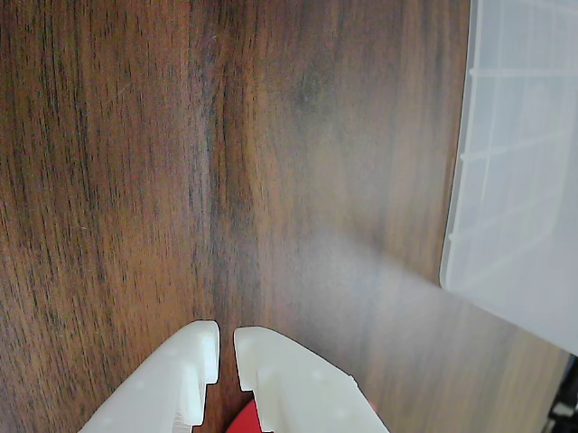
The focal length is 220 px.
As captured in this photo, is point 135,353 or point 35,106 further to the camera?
point 135,353

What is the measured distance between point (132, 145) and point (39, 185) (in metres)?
0.047

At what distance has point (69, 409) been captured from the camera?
0.442 feet

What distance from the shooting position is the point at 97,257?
0.122 meters

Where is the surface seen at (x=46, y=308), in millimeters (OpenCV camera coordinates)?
(-129, 51, 120)

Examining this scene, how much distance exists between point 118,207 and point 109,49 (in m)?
0.077

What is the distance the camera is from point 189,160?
0.127 meters

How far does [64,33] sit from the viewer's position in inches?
3.87

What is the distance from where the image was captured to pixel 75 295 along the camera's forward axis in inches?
4.84

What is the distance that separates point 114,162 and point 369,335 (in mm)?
241

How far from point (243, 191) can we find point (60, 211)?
0.308 feet

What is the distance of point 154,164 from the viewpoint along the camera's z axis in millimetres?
121

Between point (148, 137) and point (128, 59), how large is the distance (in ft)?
0.121

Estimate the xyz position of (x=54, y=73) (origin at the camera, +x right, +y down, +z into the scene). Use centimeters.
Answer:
(-10.6, -6.6, 10.0)

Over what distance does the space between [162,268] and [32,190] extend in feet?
0.236

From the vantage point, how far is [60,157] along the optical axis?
10.8cm

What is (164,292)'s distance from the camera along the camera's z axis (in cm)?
13.8

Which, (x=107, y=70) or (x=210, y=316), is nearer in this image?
(x=107, y=70)

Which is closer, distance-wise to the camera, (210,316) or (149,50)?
(149,50)

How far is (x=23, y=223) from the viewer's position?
0.108 meters

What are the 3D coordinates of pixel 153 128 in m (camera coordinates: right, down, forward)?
(-0.068, -0.046, 0.117)
